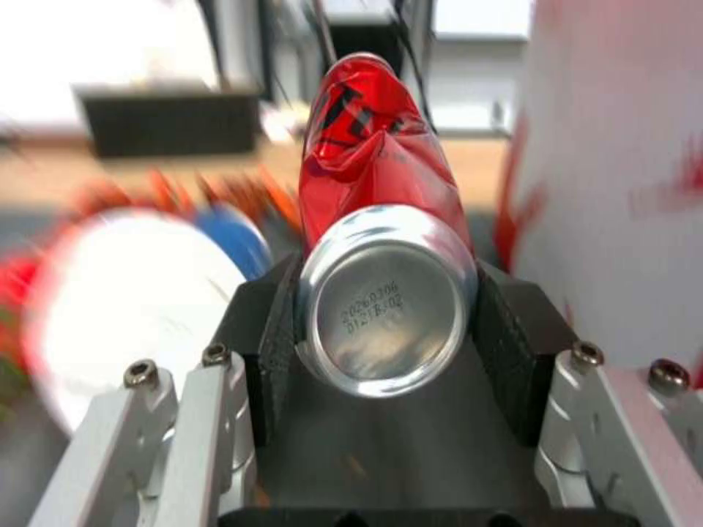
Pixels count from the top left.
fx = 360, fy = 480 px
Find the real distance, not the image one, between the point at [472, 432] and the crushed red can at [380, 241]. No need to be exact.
about 142 millimeters
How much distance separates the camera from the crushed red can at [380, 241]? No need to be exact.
about 103 millimeters
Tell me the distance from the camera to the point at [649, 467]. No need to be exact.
about 58 millimeters
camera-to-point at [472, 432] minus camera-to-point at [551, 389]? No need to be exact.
about 120 millimeters
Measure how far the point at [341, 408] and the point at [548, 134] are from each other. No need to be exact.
about 175 millimeters
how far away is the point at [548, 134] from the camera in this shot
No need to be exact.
about 209 millimeters
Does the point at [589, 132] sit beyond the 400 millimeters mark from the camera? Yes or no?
no
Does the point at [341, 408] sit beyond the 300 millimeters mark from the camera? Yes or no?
no
